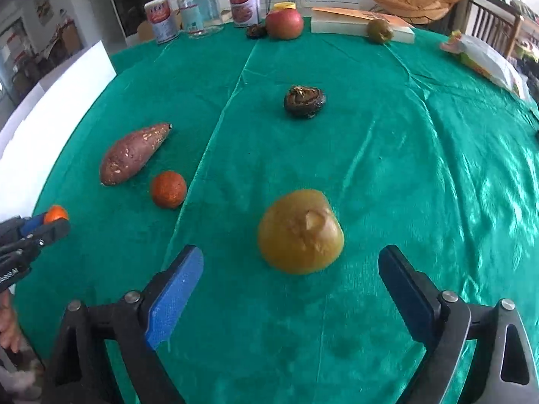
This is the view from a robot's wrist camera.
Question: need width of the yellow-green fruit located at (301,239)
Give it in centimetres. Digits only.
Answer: 4.8

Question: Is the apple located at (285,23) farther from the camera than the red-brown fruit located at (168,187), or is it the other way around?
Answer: apple

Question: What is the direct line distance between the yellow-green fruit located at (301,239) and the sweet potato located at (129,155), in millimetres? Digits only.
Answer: 180

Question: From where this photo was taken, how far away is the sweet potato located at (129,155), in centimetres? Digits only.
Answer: 18.3

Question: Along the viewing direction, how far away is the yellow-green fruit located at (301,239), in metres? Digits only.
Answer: 0.118

